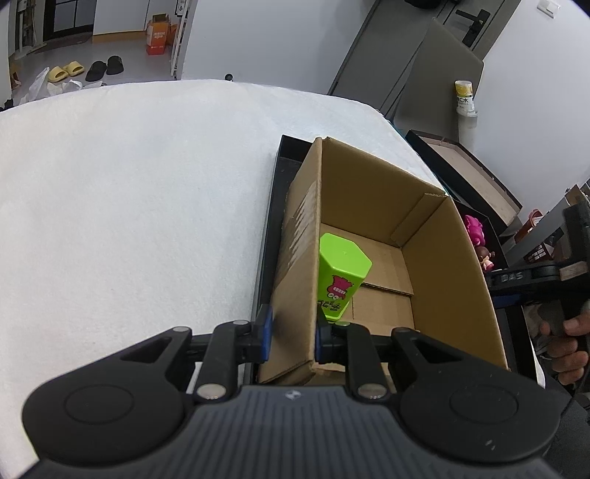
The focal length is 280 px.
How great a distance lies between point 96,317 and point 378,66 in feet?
5.039

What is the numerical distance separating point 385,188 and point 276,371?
20.0 cm

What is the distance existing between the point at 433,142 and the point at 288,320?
81.0cm

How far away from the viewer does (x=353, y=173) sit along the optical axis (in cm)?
24.5

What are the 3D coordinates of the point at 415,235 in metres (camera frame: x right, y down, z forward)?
(0.138, -0.012, 0.285)

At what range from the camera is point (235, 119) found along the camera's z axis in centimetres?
38.2

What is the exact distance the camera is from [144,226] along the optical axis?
0.758 feet

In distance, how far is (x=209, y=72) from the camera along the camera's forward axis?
3.918 feet

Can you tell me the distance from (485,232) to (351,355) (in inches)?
19.70

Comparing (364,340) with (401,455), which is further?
(364,340)

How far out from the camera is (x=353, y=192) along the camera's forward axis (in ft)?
0.855

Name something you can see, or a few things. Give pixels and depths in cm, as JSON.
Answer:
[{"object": "shallow black tray", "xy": [266, 265], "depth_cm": 21.7}, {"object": "green hexagonal container", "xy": [341, 272], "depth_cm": 18.9}]

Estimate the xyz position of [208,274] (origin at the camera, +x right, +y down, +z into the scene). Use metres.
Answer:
(-0.071, 0.024, 0.226)

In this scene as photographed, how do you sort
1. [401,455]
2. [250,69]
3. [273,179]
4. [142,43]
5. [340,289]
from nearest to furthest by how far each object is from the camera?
[401,455] < [340,289] < [273,179] < [250,69] < [142,43]

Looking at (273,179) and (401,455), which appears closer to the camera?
(401,455)

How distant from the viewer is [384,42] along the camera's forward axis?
1084mm

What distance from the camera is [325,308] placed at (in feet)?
0.673

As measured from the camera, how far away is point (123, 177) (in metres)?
0.255
